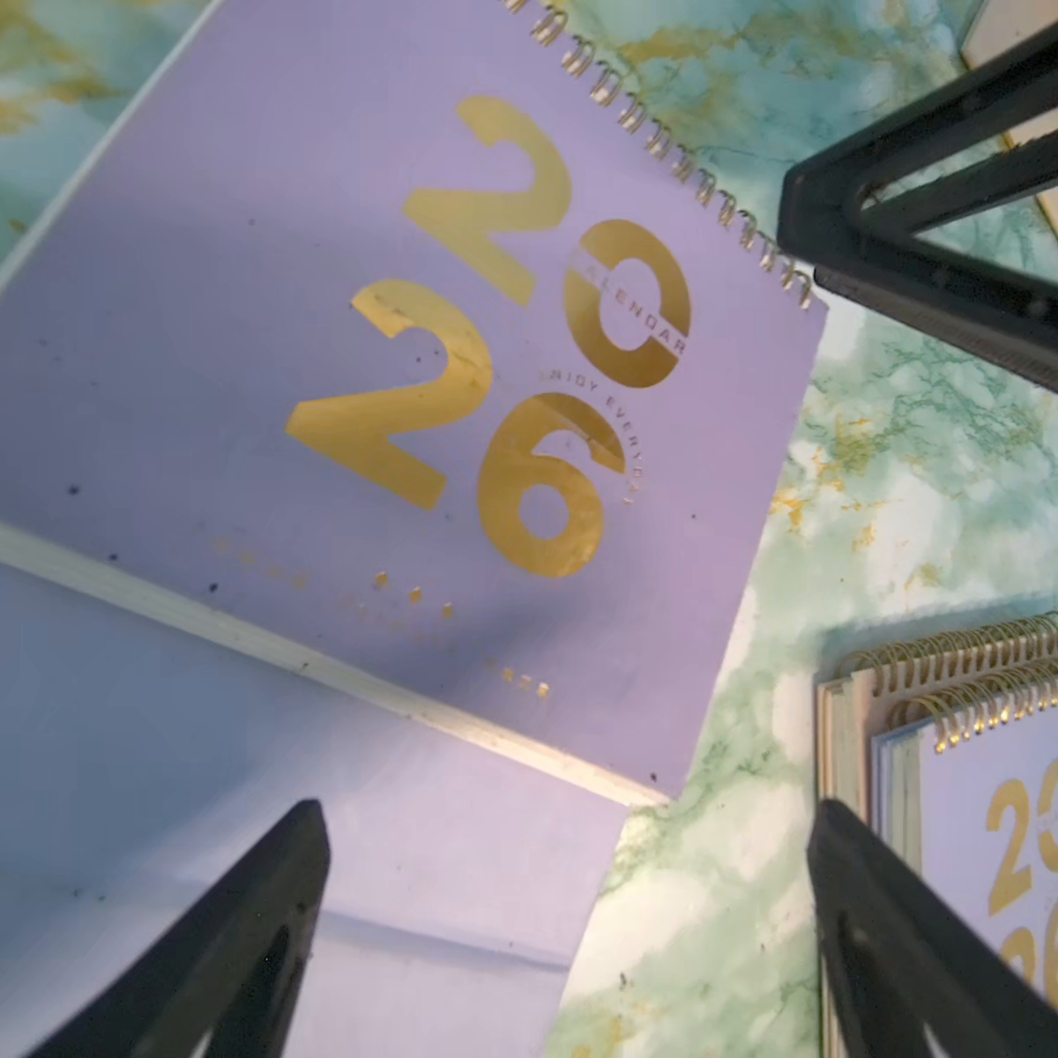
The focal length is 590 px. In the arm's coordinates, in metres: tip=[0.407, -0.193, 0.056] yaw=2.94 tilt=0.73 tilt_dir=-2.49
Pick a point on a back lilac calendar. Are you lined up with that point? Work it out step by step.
Back lilac calendar: at (367, 391)
Where the gripper would land if lowered straight down: (465, 755)
Error right in the image ~ -0.025 m
Error up in the image ~ 0.070 m
Image right, in the arm's axes = (cos(yaw), sin(yaw)) = (cos(2.94), sin(2.94)) = (-0.980, 0.200)
Image up, in the arm's axes = (-sin(yaw), cos(yaw)) = (-0.200, -0.980)
Move = error right * image right + error up * image up = -0.025 * (-0.980, 0.200) + 0.070 * (-0.200, -0.980) = (0.010, -0.074) m
Target = tip + move = (0.407, -0.193) + (0.010, -0.074) = (0.417, -0.267) m
Length of the move = sqrt(0.010**2 + (-0.074)**2) = 0.075 m
Lined up (within 0.02 m)? 0.075 >= 0.02, so no
